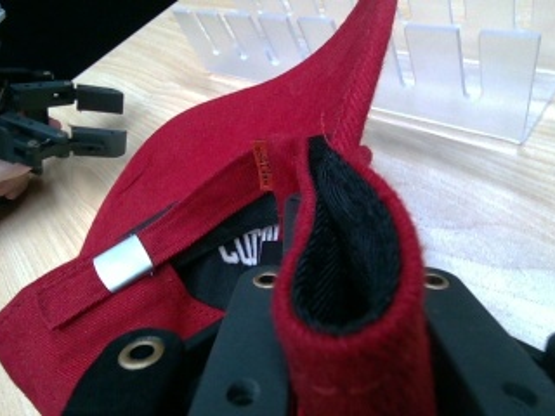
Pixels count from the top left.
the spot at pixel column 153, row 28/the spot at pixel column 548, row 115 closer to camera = spot at pixel column 548, row 115
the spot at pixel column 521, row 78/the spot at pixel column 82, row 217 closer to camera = spot at pixel column 521, row 78
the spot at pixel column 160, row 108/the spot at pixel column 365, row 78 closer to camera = spot at pixel column 365, row 78
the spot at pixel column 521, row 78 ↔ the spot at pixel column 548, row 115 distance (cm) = 5.4
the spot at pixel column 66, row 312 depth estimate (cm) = 21.5
